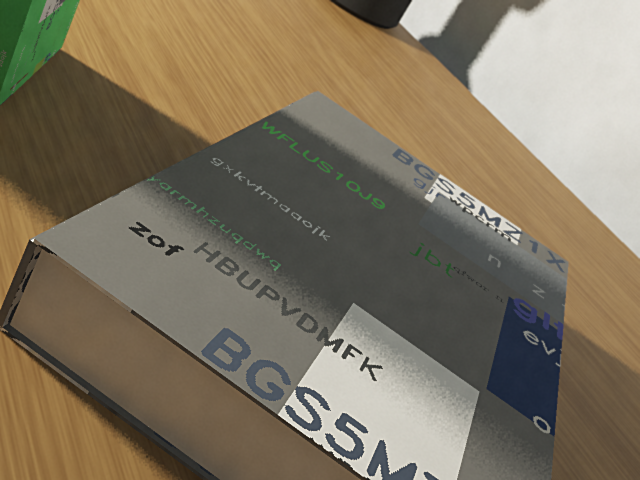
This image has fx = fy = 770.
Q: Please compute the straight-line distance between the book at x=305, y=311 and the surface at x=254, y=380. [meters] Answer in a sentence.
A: The direct distance between the book at x=305, y=311 and the surface at x=254, y=380 works out to 0.034 metres.
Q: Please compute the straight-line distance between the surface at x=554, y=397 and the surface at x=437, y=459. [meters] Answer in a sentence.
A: The direct distance between the surface at x=554, y=397 and the surface at x=437, y=459 works out to 0.065 metres.
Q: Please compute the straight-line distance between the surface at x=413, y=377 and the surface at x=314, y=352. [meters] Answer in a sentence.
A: The direct distance between the surface at x=413, y=377 and the surface at x=314, y=352 works out to 0.029 metres.
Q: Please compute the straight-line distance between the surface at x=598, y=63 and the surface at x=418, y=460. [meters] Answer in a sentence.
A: The direct distance between the surface at x=598, y=63 and the surface at x=418, y=460 works out to 0.474 metres.
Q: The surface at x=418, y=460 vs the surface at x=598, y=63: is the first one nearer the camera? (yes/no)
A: yes
